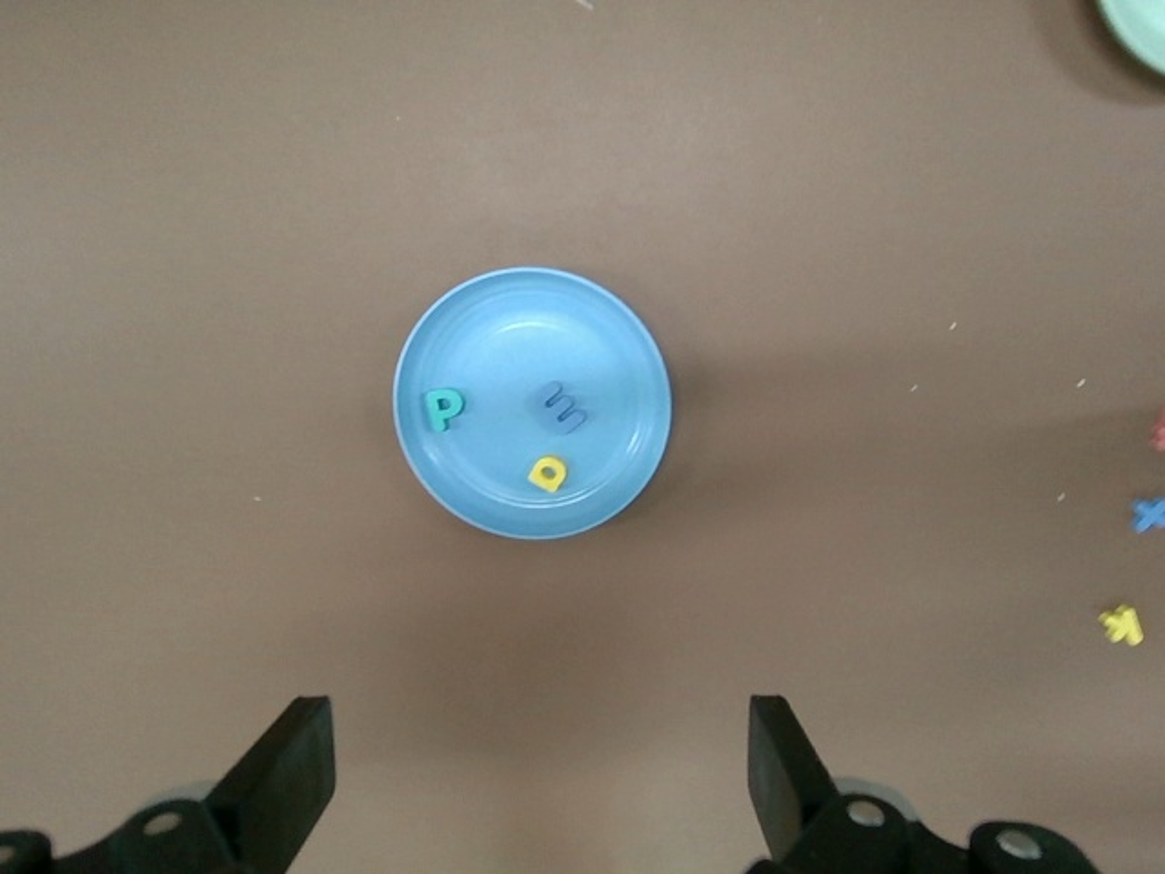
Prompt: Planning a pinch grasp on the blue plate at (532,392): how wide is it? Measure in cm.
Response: Somewhere near 19.7 centimetres.

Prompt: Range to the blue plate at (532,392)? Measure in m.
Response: The blue plate at (532,392) sits about 0.518 metres away.

